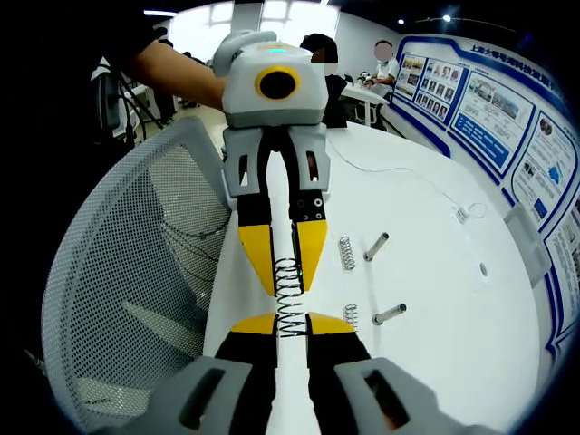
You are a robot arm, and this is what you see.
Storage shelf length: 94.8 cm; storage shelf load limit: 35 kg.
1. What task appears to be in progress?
Handling a spring with two grippers
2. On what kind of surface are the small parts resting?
A white tabletop
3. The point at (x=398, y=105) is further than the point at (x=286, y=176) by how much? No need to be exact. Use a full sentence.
The additional distance from the camera to the point at (x=398, y=105), beyond the point at (x=286, y=176), is 271 centimetres.
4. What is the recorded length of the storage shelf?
The recorded length of the storage shelf is 94.8 cm.
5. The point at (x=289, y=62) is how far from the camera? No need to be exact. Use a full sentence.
The camera is separated from the point at (x=289, y=62) by 8 centimetres.
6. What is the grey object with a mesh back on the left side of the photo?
A mesh office chair
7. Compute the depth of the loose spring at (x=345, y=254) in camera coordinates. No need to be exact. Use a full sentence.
The depth at the loose spring at (x=345, y=254) is 27 centimetres.
